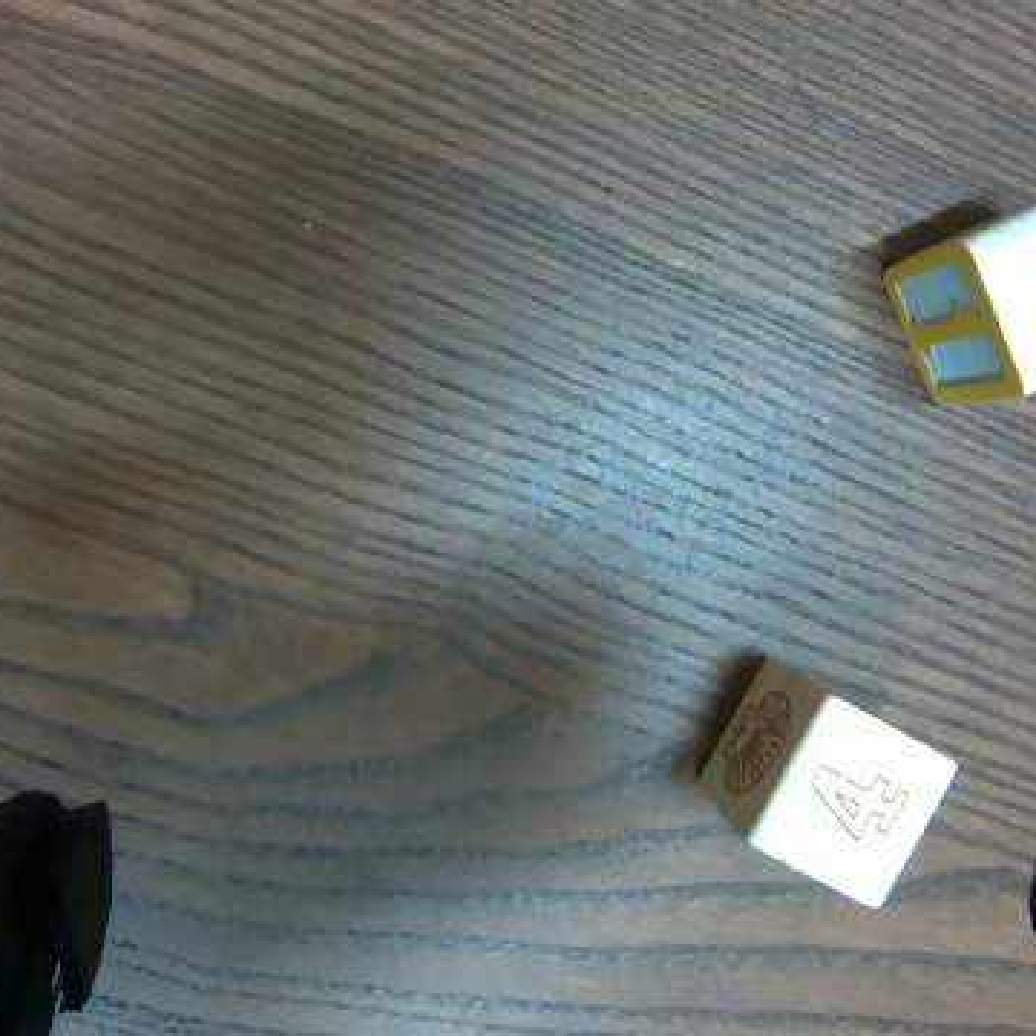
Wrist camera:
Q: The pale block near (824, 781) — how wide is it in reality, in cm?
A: 3.8 centimeters.
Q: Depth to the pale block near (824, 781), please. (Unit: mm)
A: 162 millimeters.
